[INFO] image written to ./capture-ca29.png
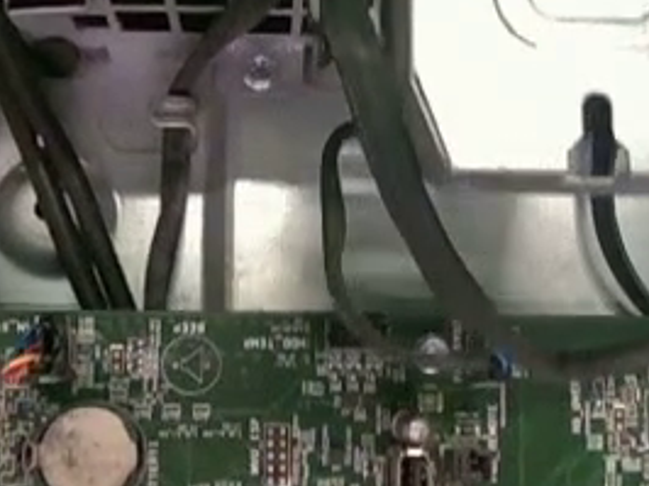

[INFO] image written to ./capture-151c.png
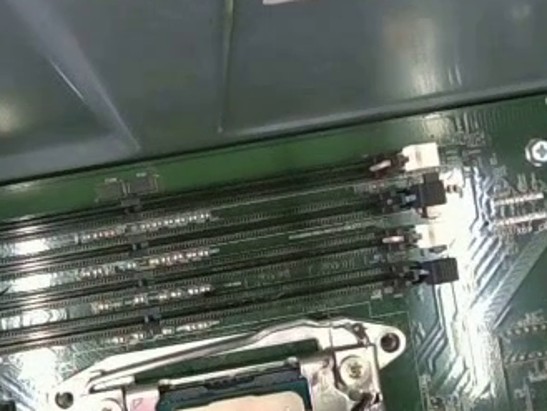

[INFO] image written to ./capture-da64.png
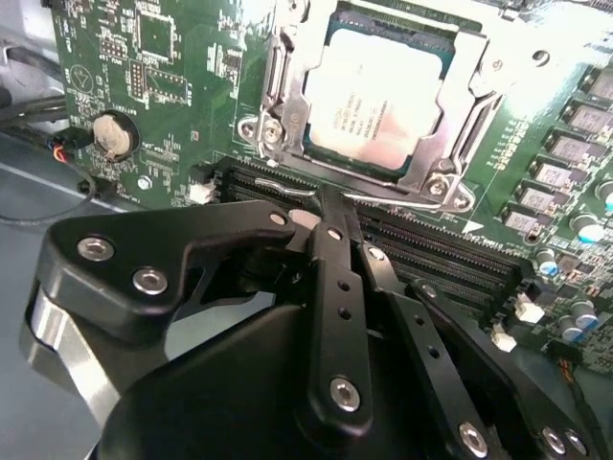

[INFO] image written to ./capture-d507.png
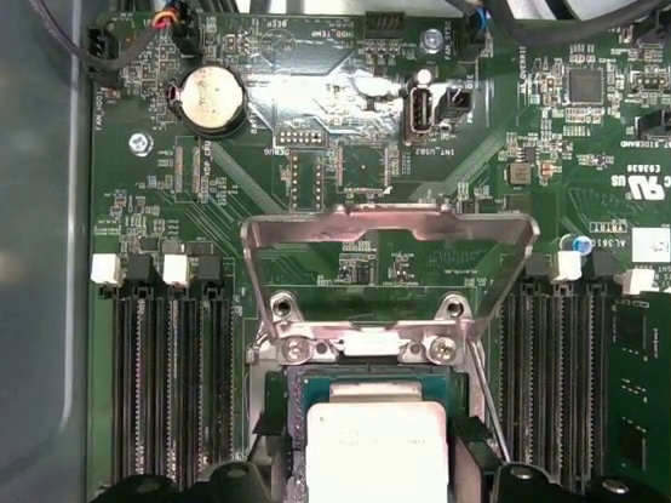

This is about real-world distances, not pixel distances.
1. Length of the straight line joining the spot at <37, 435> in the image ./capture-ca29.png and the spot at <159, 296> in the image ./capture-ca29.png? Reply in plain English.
It comes to 4 centimetres.
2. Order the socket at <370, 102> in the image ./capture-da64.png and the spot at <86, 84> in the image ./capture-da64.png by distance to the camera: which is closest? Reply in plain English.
The closer one is the socket at <370, 102> in the image ./capture-da64.png.
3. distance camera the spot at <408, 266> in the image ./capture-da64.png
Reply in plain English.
I'd say 18 centimetres.
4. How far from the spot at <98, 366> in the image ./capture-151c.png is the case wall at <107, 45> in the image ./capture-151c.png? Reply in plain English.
About 12 centimetres, straight-line.
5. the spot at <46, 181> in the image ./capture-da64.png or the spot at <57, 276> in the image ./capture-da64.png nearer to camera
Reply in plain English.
The closer one is the spot at <57, 276> in the image ./capture-da64.png.
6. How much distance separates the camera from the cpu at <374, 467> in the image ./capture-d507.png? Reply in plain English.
Maybe 14 centimetres.
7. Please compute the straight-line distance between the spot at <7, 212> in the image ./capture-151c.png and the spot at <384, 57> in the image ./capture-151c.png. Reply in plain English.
They're about 11 centimetres apart.
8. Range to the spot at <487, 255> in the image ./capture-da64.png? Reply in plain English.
16 centimetres, roughly.
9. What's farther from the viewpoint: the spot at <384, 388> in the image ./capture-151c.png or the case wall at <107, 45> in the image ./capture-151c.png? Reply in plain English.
The spot at <384, 388> in the image ./capture-151c.png is the more distant one.
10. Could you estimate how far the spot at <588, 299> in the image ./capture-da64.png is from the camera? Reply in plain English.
Depth: 16 centimetres.
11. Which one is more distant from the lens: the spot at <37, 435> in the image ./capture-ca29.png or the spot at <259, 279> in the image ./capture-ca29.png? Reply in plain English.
The spot at <259, 279> in the image ./capture-ca29.png is farther.
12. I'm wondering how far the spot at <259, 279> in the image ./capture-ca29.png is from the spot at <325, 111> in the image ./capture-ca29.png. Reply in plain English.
That's roughly 4 centimetres.
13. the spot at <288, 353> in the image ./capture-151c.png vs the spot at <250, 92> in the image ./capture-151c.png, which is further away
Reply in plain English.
Looks like the spot at <288, 353> in the image ./capture-151c.png.
